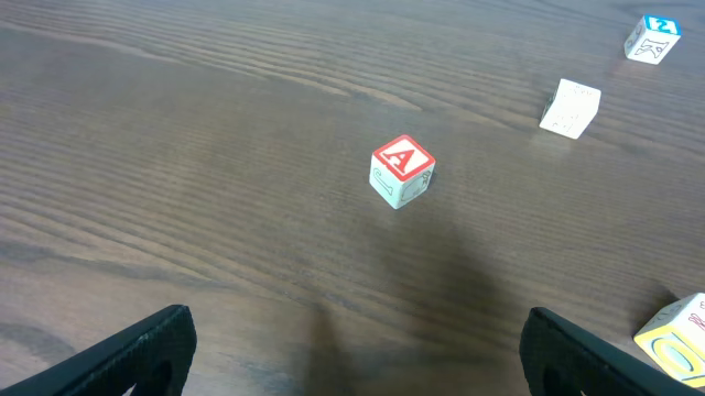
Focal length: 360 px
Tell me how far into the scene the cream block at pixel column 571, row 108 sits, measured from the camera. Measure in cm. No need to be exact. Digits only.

26

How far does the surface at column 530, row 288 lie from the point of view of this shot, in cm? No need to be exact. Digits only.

21

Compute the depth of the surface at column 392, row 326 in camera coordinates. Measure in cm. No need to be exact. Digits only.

20

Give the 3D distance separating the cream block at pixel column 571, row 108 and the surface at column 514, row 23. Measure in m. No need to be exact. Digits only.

0.17

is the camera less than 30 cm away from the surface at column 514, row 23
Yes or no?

No.

